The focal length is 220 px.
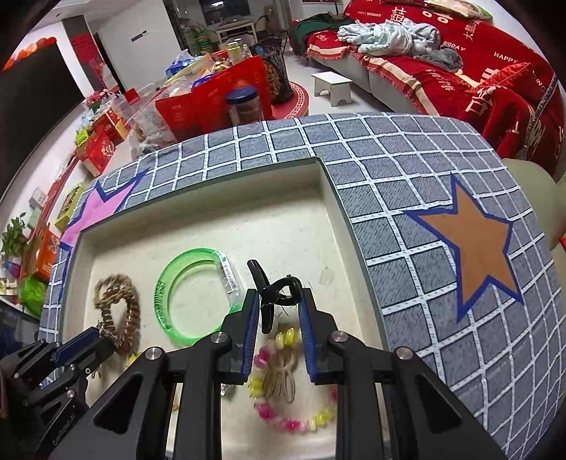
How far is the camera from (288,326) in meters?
0.14

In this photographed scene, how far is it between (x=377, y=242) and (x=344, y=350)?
0.11 metres

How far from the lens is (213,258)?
0.523 ft

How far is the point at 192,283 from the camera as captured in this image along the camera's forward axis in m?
0.17

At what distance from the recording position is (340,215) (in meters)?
0.15

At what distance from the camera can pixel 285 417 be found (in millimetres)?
106

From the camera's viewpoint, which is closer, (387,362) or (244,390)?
(387,362)

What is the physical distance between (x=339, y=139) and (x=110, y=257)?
0.999 feet

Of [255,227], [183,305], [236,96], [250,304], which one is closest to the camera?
[250,304]

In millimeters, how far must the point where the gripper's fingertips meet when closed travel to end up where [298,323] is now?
24

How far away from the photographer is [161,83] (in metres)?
0.60

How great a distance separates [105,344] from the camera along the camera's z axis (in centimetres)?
12.2

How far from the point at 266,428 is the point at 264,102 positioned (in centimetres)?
72.1

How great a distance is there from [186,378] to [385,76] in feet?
4.27

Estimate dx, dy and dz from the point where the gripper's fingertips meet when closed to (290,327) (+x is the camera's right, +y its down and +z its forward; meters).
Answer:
(0.008, 0.021, 0.008)

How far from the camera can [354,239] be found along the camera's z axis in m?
0.13

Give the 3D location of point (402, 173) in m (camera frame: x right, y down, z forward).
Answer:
(0.131, -0.071, 0.191)

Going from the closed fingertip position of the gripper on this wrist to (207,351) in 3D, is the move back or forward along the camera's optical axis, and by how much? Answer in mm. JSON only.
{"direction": "back", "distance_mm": 59}

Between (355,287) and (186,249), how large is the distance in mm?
142

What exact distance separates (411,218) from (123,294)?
0.26 m

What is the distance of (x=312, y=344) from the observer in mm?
78

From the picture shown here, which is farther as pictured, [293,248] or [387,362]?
[293,248]

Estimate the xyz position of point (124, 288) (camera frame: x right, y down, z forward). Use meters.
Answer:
(-0.137, 0.042, 0.158)

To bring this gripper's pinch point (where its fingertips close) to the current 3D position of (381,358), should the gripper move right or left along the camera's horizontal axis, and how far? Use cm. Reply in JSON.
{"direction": "right", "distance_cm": 3.9}

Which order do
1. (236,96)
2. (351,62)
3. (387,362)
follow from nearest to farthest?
(387,362)
(236,96)
(351,62)

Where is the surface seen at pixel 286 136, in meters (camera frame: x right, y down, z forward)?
(0.011, -0.131, 0.248)

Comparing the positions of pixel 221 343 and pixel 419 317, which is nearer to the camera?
pixel 221 343
